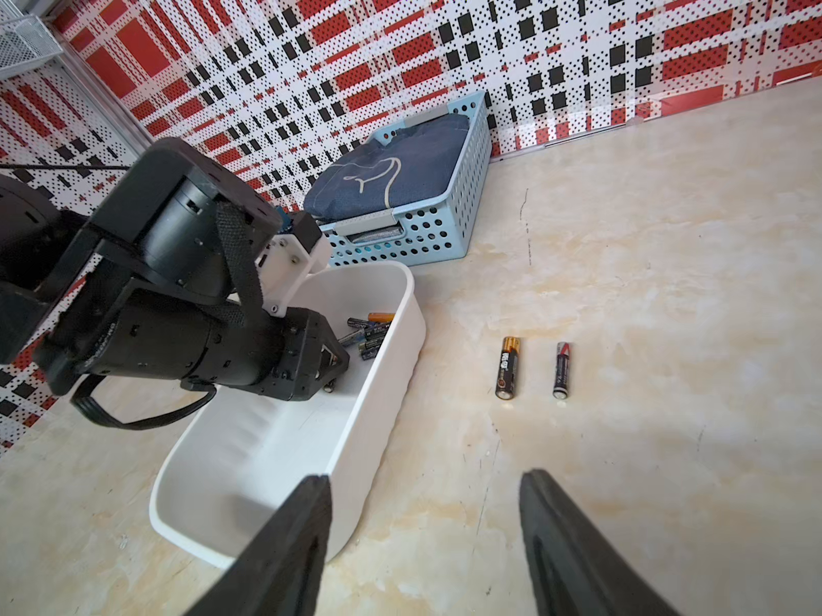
> remaining TCP advance to the blue basket at x=423, y=232?
[1] 12.7 in [2] 4.3 in [3] 2.5 in [4] 7.4 in
[1]
